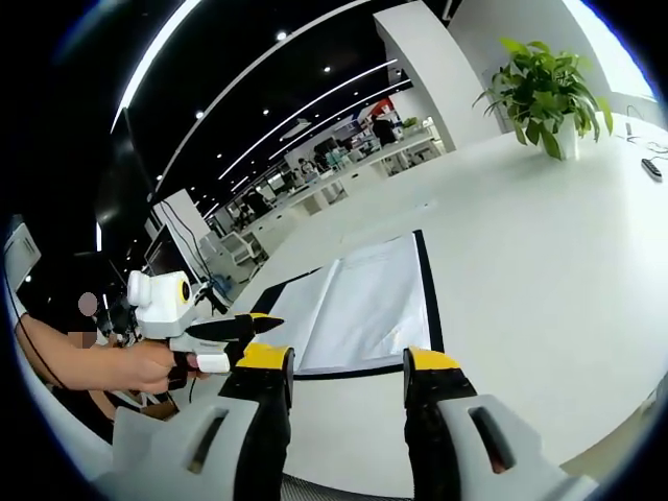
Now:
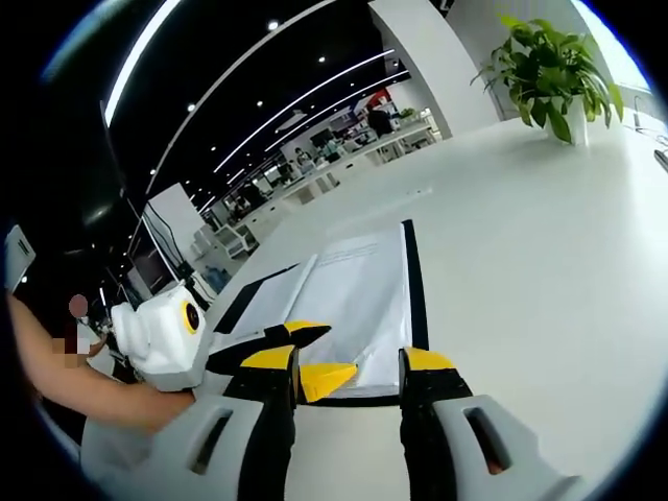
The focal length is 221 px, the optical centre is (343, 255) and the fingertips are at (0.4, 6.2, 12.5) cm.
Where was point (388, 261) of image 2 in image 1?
[403, 266]
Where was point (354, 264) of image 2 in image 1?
[373, 269]
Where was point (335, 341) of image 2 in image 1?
[360, 339]
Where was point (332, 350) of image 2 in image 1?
[357, 346]
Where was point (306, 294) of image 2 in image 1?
[333, 295]
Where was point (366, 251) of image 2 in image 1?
[383, 257]
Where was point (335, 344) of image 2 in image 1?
[360, 341]
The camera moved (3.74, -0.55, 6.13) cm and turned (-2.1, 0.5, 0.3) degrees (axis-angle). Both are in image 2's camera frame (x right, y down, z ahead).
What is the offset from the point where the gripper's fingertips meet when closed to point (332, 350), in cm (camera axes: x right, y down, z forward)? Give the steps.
Same point in image 1: (357, 346)
Lens distortion: too large to triangulate
Depth by eye ≈ 21.9 cm
Right of the camera ≈ -1.1 cm
Down from the camera ≈ 10.1 cm
Offset = (right, down, depth) − fingertips = (-1.1, 10.1, 21.9) − (0.4, 6.2, 12.5) = (-1.5, 3.9, 9.4) cm
Would the fingertips close on that exact spot? no
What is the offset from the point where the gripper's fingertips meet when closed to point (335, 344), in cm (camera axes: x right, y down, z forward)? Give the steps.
Same point in image 1: (360, 341)
Lens distortion: too large to triangulate
Depth by eye ≈ 22.3 cm
Right of the camera ≈ -0.8 cm
Down from the camera ≈ 9.6 cm
Offset = (right, down, depth) − fingertips = (-0.8, 9.6, 22.3) − (0.4, 6.2, 12.5) = (-1.2, 3.4, 9.8) cm
Would the fingertips close on that exact spot? no
